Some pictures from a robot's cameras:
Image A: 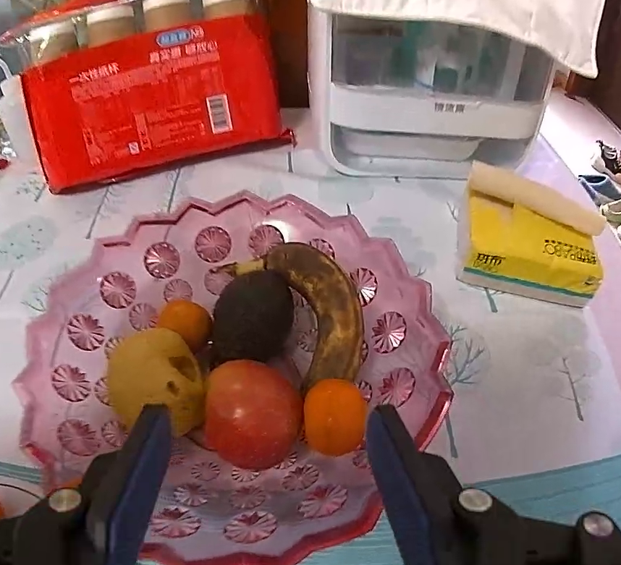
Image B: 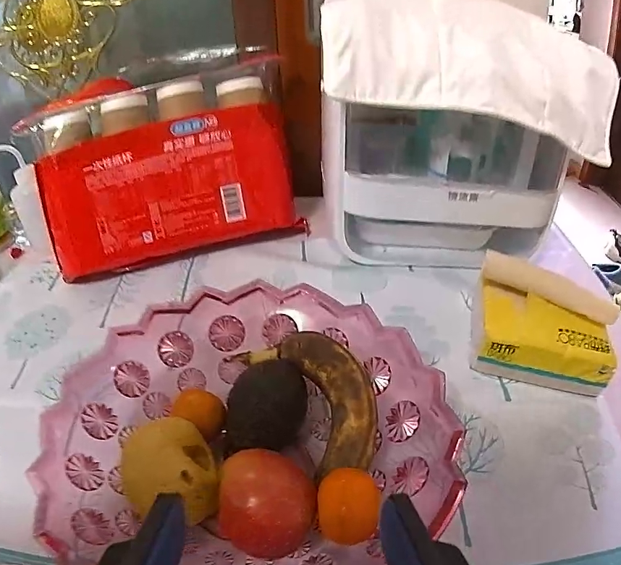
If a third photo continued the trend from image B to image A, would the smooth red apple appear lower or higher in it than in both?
Higher.

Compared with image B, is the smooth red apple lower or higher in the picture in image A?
Higher.

